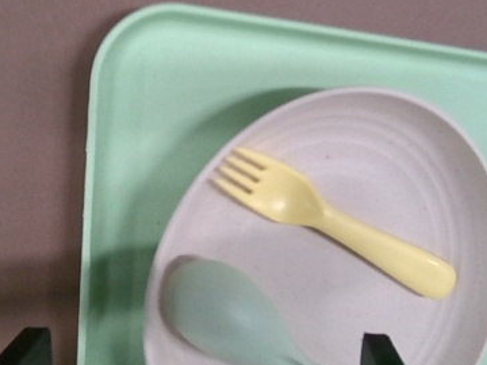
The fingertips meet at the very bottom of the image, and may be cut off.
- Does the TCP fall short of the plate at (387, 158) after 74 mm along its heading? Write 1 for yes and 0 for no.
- 1
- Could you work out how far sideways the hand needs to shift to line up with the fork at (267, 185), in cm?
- 2.2 cm right.
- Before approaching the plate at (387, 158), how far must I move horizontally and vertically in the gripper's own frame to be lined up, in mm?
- 82 mm right, 56 mm up.
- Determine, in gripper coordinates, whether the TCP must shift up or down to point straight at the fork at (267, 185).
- Up.
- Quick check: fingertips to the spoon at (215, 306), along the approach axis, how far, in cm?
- 6.1 cm.
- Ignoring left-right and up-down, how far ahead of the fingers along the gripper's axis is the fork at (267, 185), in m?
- 0.074 m.
